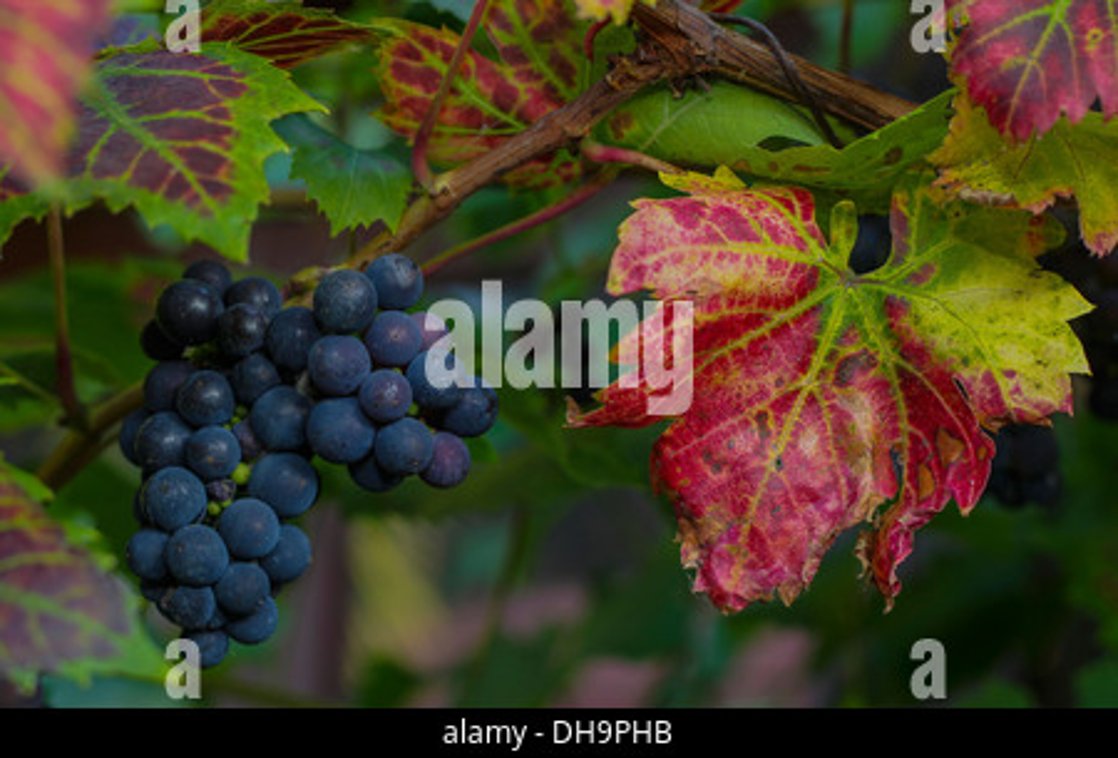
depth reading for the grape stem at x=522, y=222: 461 mm
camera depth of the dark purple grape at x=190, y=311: 424 mm
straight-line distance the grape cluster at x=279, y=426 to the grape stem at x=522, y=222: 88 mm
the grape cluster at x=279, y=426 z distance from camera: 409 mm
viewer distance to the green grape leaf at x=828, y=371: 428 mm
